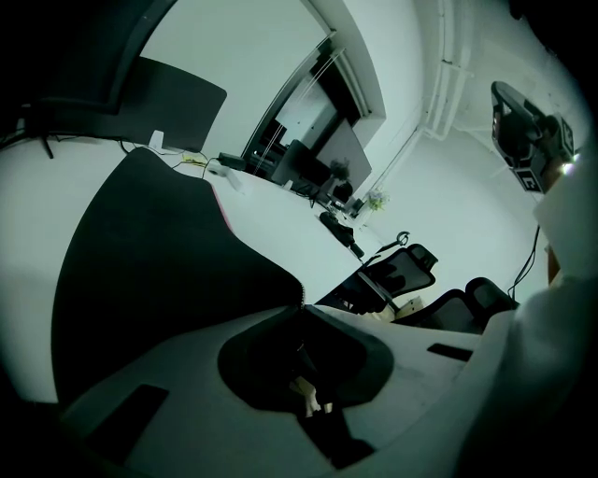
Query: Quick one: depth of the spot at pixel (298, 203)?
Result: approximately 72.8cm
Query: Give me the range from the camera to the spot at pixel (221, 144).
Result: approximately 62.4cm
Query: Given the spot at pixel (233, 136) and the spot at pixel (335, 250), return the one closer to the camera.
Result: the spot at pixel (335, 250)
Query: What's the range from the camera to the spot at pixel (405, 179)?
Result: approximately 202.9cm
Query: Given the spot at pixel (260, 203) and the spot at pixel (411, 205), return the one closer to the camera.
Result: the spot at pixel (260, 203)
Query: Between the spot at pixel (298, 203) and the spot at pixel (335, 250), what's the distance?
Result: approximately 34.8cm
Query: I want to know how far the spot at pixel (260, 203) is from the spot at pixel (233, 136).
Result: approximately 54.1cm
